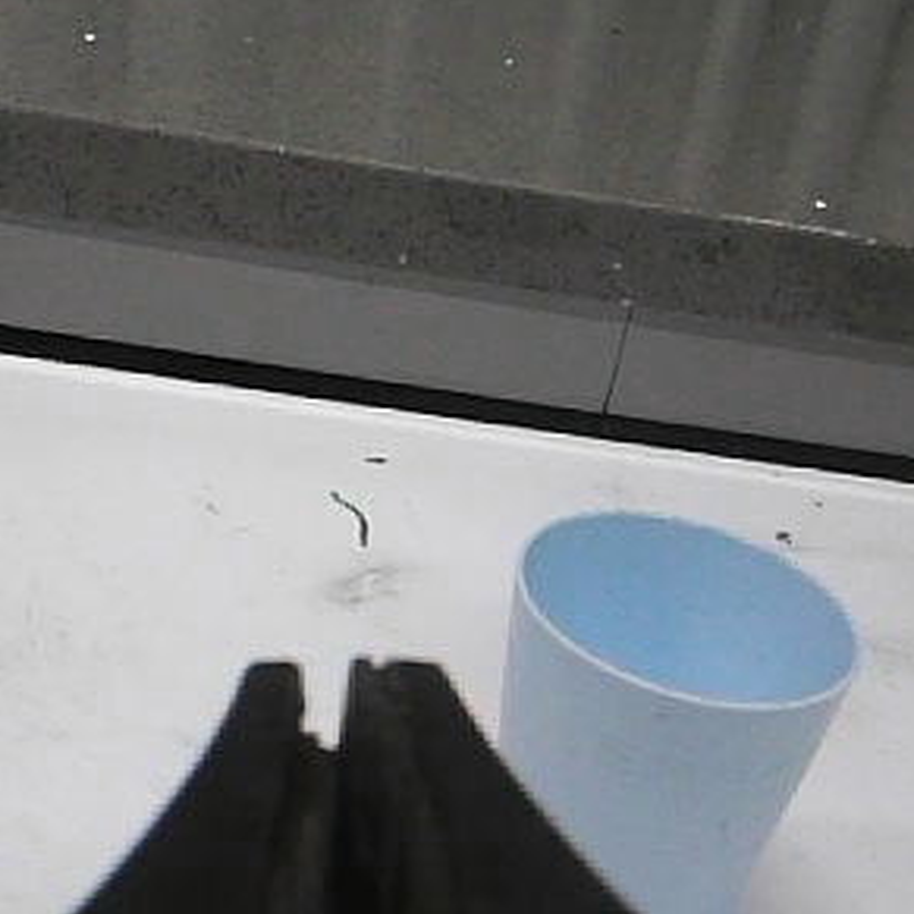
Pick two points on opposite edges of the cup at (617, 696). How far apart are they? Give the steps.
Real size ~ 6.6 cm
Endpoints: (508, 642), (795, 785)
Size in the image = sqrt((795 - 508)**2 + (785 - 642)**2) = 321 px
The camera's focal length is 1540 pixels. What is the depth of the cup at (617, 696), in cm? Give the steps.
Distance from the camera = focal length * real size / size in the image = 1540 * 6.6 / 321 = 31.7 cm
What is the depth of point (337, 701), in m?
0.423
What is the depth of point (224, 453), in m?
0.539
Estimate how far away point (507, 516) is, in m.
0.528
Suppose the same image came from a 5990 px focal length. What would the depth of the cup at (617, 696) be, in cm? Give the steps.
Distance from the camera = focal length * real size / size in the image = 5990 * 6.6 / 321 = 123.2 cm
